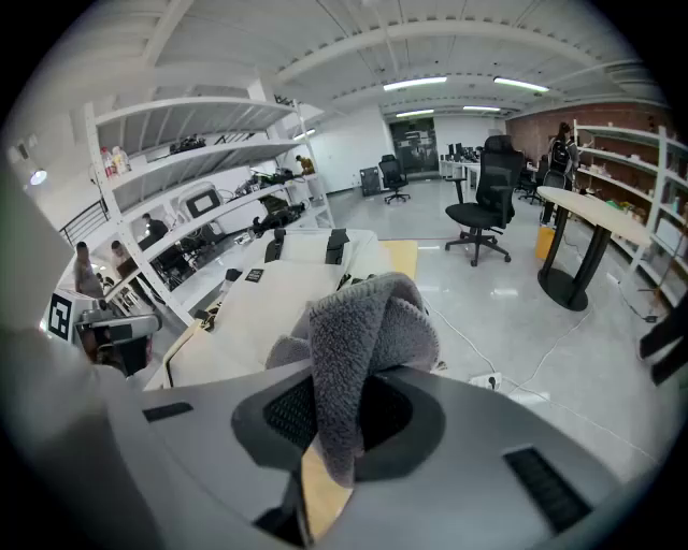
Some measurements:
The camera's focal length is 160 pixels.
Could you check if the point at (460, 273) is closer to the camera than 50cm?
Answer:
No
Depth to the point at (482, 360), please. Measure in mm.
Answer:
It's 703mm away.
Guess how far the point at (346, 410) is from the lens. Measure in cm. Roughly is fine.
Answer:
About 7cm from the camera.
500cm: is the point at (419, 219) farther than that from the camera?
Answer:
No
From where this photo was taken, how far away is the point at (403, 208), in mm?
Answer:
It's roughly 3041mm from the lens.
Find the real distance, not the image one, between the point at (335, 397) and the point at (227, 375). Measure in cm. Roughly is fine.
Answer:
That's roughly 19cm.
